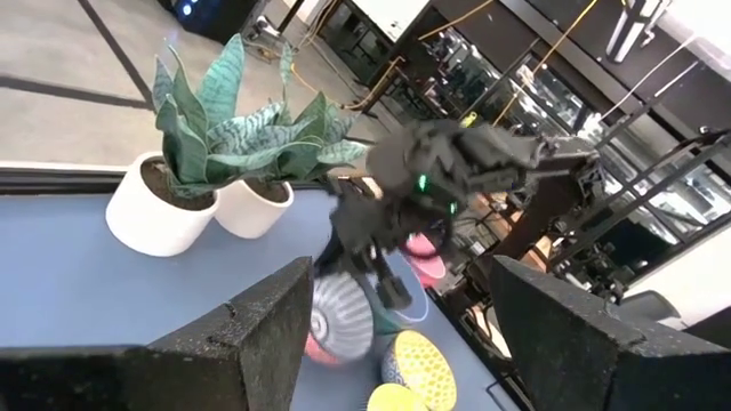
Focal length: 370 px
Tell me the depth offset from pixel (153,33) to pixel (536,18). 4.4 ft
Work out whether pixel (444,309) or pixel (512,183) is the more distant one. Pixel (444,309)
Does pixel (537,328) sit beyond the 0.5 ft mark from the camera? No
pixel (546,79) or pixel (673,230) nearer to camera Pixel (673,230)
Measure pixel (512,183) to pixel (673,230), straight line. 13.2 ft
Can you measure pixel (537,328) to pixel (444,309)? 2.5 ft
